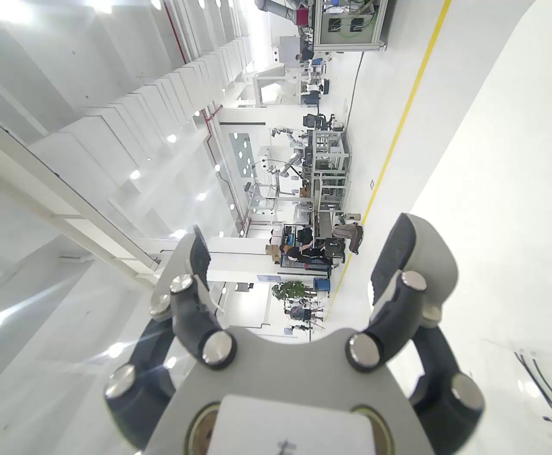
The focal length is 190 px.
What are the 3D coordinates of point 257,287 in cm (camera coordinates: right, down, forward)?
(-131.8, 281.3, 721.8)

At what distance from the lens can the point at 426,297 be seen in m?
0.09

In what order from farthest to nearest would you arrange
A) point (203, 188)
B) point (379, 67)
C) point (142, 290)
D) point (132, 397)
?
1. point (203, 188)
2. point (142, 290)
3. point (379, 67)
4. point (132, 397)

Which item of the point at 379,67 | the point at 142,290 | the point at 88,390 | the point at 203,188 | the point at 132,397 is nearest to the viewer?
the point at 132,397

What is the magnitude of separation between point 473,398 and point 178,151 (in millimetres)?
6301

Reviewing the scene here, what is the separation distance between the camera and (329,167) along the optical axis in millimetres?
4327

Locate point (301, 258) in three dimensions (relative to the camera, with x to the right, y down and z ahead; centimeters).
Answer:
(22.6, 114.9, 483.9)

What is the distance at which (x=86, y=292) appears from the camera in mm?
4032

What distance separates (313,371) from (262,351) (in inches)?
0.71

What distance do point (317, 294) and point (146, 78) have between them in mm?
7038

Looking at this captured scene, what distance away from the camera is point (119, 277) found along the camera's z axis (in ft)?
15.32

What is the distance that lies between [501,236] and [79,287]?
20.074 feet

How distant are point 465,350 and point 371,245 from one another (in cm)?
251.0

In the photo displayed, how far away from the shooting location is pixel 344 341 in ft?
0.22

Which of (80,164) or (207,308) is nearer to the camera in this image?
(207,308)

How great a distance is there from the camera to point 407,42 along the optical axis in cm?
187.9

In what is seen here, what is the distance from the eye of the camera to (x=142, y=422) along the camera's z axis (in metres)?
0.06

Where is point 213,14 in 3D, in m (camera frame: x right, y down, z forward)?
(-2.330, -5.862, 5.666)

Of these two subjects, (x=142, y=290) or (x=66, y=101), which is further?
(x=142, y=290)

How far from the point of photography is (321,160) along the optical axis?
4.37 meters

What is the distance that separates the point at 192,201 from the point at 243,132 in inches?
118.76

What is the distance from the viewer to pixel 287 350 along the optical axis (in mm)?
67

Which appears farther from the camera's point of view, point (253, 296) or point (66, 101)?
point (253, 296)
